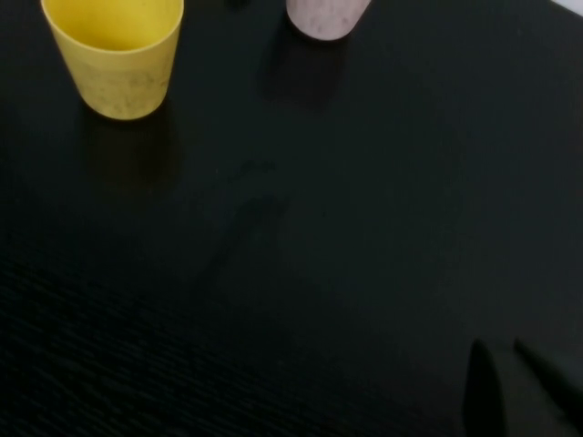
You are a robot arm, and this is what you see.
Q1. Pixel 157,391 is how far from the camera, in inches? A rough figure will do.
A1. 13 in

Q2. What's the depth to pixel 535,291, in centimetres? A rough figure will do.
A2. 41 cm

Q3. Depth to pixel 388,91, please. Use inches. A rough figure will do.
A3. 18 in

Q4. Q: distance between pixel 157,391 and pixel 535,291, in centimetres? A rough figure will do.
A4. 28 cm

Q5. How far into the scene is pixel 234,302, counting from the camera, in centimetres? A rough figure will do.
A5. 36 cm

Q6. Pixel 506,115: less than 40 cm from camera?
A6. no

